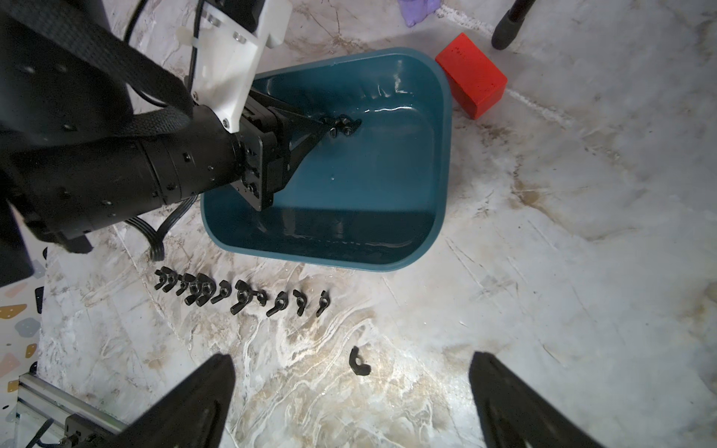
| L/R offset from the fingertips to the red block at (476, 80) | right by 10.0 centimeters |
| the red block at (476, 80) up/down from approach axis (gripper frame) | up by 9.3 centimeters |
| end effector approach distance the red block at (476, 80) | 17.3 centimeters |
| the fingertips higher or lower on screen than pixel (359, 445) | higher |
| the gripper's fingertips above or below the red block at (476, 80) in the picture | below |
